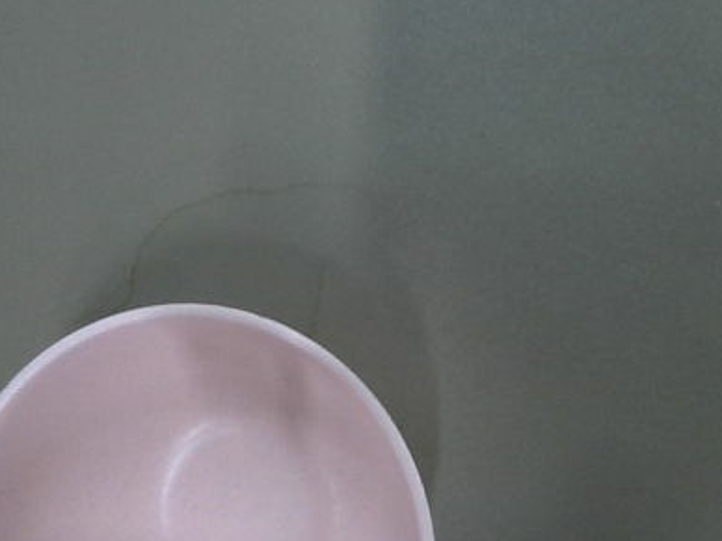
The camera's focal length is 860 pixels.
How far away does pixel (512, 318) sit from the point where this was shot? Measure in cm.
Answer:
24.1 cm.
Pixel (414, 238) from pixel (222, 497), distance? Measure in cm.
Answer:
8.9 cm.
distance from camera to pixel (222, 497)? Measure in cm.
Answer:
24.0 cm.
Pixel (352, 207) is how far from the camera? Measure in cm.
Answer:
24.8 cm.
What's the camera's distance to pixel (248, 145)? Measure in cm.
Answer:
25.3 cm.
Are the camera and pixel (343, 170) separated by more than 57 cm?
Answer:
No.
